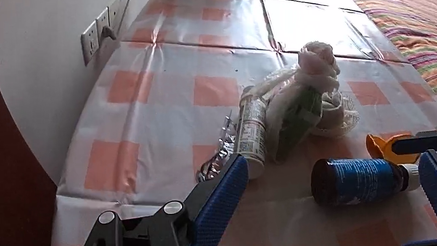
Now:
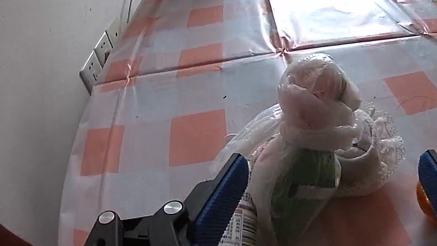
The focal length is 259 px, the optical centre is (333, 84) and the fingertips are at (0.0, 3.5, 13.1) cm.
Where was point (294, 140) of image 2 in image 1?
[303, 80]
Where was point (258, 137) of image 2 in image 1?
[276, 82]
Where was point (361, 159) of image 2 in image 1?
[333, 111]
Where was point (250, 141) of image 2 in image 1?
[269, 84]
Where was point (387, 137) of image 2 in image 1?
[348, 109]
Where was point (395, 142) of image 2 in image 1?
[353, 113]
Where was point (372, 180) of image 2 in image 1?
[337, 129]
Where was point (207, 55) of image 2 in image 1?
[220, 42]
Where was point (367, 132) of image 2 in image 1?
[338, 96]
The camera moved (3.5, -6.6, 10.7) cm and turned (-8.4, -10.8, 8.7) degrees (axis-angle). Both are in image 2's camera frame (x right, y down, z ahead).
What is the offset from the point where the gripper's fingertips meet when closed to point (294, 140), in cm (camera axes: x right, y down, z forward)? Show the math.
Same point in image 1: (303, 80)
Lens distortion: small
With the camera's turn undone = (303, 80) rotated by (8.4, 10.8, -8.7) degrees = (349, 43)
Shift in y = 43 - 140 = -97 px
Pixels from centre = 43 - 84 = -41 px
Depth = (focal length × move down - pixels from centre × move ahead) / shift = (259 × (-6.6) - (-41) × 10.7) / (-97) = (-1709.4 - (-438.7)) / (-97) = -1270.7 / (-97) = 13.1 cm
Right of the camera = (x - centre x) × depth / focal length = (294 - 333) × 13.1 / 259 = -2.0 cm
Down from the camera = (y - centre y) × depth / focal length = (140 - 84) × 13.1 / 259 = 2.8 cm
From the fingertips = (right, down, depth) - fingertips = (-2.0, 2.8, 13.1) - (0.0, 3.5, 13.1) = (-2.0, -0.7, 0.0) cm
Between the fingers? maybe
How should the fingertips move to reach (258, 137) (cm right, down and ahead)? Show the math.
Same point in image 1: (276, 82)
Lens distortion: small
With the camera's turn undone = (276, 82) rotated by (8.4, 10.8, -8.7) degrees = (323, 49)
Shift in y = 49 - 137 = -88 px
Pixels from centre = 49 - 84 = -35 px
Depth = (focal length × move down - pixels from centre × move ahead) / shift = (259 × (-6.6) - (-35) × 10.7) / (-88) = (-1709.4 - (-374.5)) / (-88) = -1334.9 / (-88) = 15.2 cm
Right of the camera ≈ -4.6 cm
Down from the camera ≈ 3.2 cm
From the fingertips = (right, down, depth) - fingertips = (-4.6, 3.2, 15.2) - (0.0, 3.5, 13.1) = (-4.6, -0.3, 2.1) cm
Between the fingers? no
